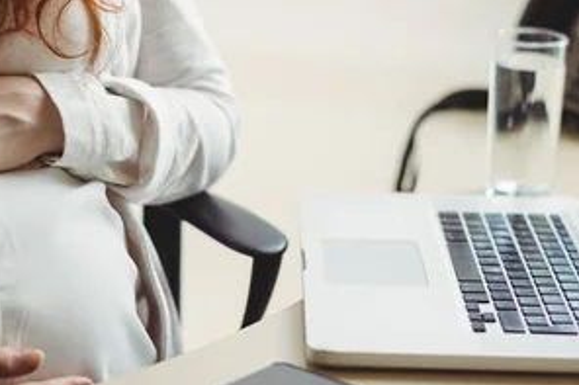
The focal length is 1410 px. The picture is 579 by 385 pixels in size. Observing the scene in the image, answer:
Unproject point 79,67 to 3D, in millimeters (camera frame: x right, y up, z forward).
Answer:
(-230, 137, 1544)

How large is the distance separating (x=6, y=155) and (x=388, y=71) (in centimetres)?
285

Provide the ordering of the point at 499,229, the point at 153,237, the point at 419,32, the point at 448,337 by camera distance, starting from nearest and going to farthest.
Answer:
1. the point at 448,337
2. the point at 499,229
3. the point at 153,237
4. the point at 419,32

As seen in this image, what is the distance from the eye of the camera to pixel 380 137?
3661 millimetres

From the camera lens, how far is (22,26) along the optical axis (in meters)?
1.48

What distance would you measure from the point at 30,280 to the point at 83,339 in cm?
8

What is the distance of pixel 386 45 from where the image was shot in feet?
14.6

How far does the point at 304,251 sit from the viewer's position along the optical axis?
1.40m

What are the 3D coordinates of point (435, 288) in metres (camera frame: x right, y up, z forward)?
(0.13, -0.09, 1.31)

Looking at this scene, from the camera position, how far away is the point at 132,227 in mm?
1603

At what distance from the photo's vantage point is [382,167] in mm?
3477

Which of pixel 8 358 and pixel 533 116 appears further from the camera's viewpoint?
pixel 533 116

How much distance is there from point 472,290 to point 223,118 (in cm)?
47

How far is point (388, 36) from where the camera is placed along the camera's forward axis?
4.54 m

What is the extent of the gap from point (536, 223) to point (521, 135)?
7.1 inches

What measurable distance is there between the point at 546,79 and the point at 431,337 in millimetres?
564

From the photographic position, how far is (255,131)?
3.74m

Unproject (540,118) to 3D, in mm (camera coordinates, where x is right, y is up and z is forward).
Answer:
(293, 87, 1648)

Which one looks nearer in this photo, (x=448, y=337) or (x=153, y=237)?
(x=448, y=337)

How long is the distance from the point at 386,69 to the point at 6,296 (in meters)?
2.94

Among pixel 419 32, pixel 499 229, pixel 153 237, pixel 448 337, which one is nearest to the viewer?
pixel 448 337

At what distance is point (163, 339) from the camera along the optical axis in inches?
62.8

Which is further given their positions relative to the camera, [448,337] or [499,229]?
[499,229]
